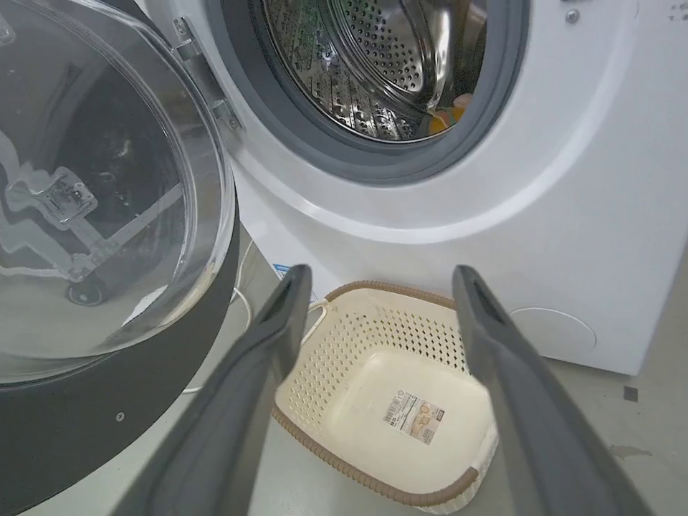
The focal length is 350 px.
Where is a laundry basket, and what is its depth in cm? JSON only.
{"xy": [375, 337], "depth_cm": 61.4}
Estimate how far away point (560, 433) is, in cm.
6.2
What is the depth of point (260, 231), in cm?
62.0
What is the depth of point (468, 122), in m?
0.335
